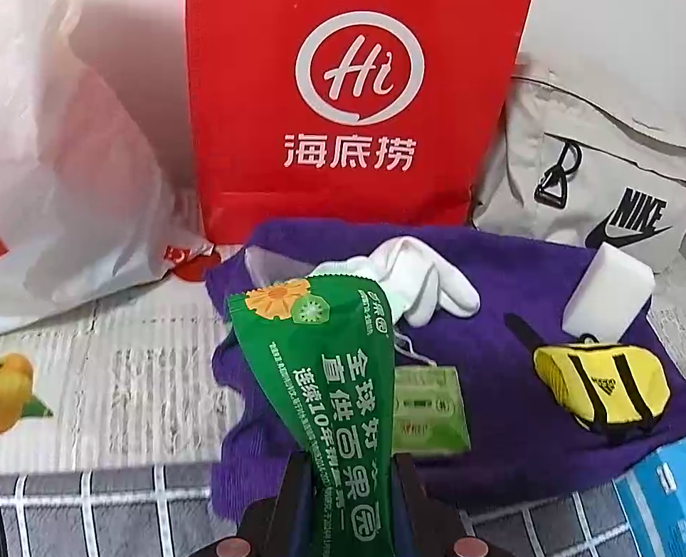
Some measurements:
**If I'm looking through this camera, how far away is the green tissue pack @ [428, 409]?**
Approx. 22.4 centimeters

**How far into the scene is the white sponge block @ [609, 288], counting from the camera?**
Approx. 29.5 centimeters

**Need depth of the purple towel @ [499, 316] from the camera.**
Approx. 33.4 centimeters

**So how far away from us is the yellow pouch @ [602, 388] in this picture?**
Approx. 27.1 centimeters

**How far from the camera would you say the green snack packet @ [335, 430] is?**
Approx. 11.5 centimeters

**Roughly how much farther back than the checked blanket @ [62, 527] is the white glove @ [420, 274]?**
Approx. 11.0 centimeters

